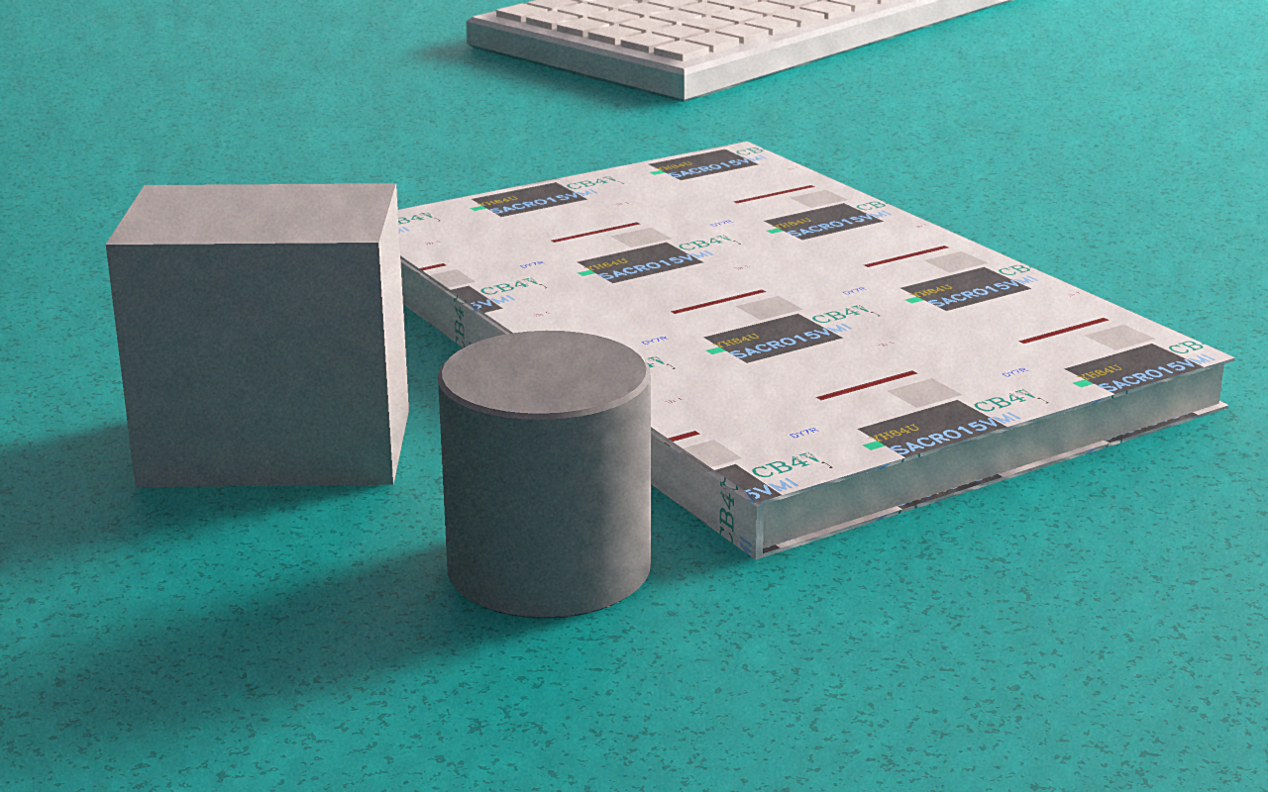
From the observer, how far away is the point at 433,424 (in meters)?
0.523

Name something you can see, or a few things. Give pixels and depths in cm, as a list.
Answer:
- cylinder (546, 472): 41.7 cm
- block (262, 334): 47.4 cm

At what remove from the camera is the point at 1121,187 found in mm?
699

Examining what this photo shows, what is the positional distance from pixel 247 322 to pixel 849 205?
0.771ft

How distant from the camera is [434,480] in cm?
49.4

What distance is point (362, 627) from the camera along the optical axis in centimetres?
43.0

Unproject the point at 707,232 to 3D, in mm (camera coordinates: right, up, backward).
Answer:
(23, 51, -614)

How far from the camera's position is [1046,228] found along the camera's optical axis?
66.1cm

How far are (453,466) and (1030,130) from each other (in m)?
0.402

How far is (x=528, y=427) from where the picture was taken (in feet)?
1.354

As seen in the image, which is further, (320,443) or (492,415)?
(320,443)

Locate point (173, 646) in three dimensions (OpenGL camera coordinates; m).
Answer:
(-0.099, -0.054, -0.423)

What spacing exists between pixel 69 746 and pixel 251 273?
0.127 m

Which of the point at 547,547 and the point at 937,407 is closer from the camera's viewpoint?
the point at 547,547

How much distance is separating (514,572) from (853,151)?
352mm

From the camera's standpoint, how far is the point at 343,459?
488 mm

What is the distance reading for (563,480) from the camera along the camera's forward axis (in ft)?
1.372

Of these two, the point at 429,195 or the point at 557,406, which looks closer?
the point at 557,406
